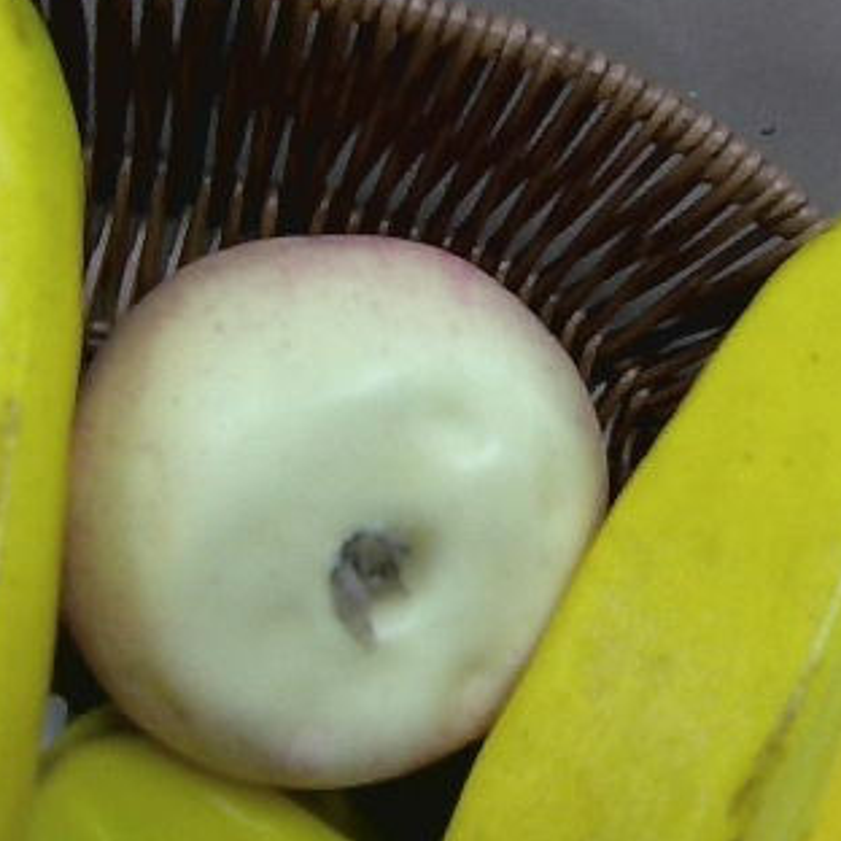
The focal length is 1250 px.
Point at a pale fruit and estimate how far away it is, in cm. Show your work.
Location: (340, 459)
Edge pixels: (186, 752), (444, 251)
Apparent span = √((444 - 186)² + (752 - 251)²) = 564 px
Actual span ≈ 7.5 cm
Distance = focal length × actual span / apparent span = 1250 × 7.5 / 564 = 16.6 cm
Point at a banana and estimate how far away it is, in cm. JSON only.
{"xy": [653, 769], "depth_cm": 14.4}
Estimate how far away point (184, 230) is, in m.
0.22
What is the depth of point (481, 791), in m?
0.15
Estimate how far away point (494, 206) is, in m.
0.22
